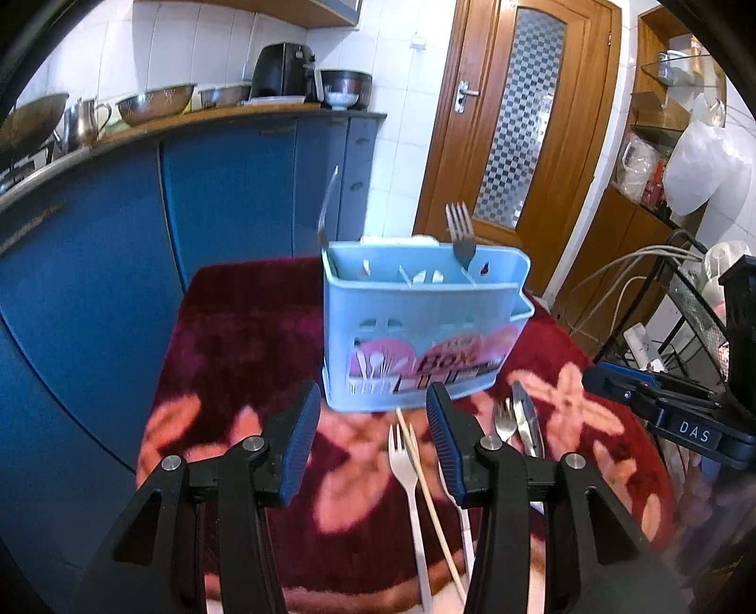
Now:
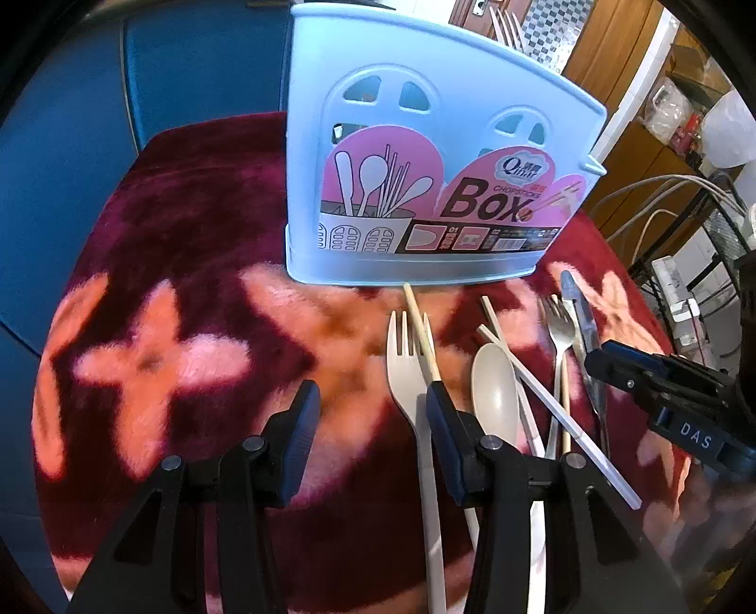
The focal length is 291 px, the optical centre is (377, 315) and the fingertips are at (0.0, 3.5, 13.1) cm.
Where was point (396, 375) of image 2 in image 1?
[394, 462]
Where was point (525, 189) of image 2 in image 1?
[466, 349]
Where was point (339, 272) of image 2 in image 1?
[361, 404]
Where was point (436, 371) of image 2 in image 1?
[418, 459]
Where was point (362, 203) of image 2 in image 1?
[371, 372]
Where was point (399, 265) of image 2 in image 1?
[396, 398]
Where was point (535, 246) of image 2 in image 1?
[487, 370]
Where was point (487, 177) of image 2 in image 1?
[439, 352]
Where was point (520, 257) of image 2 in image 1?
[479, 379]
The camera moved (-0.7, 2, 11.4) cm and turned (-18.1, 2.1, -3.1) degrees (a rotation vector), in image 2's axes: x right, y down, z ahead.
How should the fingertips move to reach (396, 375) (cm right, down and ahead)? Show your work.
Match in image 1: (394, 462)
Lens distortion: too large to triangulate
Depth by eye: about 13.7 cm
Right of the camera = (x - centre x) * depth / focal length = (396 - 377) * 13.7 / 291 = 0.9 cm
Down from the camera = (y - centre y) * depth / focal length = (375 - 315) * 13.7 / 291 = 2.8 cm
Offset = (right, down, depth) - fingertips = (0.9, 2.8, 13.7) - (0.0, 3.5, 13.1) = (0.9, -0.7, 0.6) cm
Between the fingers? maybe
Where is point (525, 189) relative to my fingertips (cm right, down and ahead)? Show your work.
Match in image 1: (466, 349)
Lens distortion: too large to triangulate
Depth by eye: about 12.4 cm
Right of the camera: about 7.5 cm
Down from the camera: about -6.4 cm
Offset = (right, down, depth) - fingertips = (7.5, -6.4, 12.4) - (0.0, 3.5, 13.1) = (7.5, -9.9, -0.7) cm
Between the fingers? no
